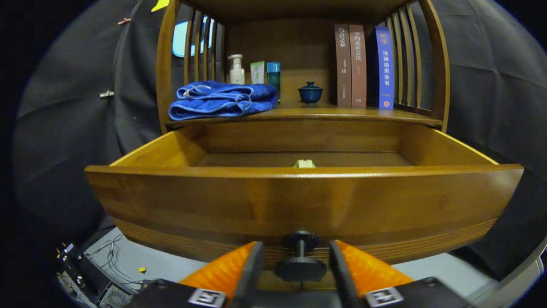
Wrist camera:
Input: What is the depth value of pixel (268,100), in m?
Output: Around 0.410 meters.
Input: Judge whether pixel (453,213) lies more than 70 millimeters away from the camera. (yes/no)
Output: Yes.
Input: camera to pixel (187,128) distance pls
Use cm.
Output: Approximately 38.6 centimeters.
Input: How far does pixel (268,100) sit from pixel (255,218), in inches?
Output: It's about 13.0 inches.
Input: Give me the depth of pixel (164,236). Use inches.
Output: 6.4 inches.
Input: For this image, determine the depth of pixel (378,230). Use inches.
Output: Its depth is about 4.9 inches.
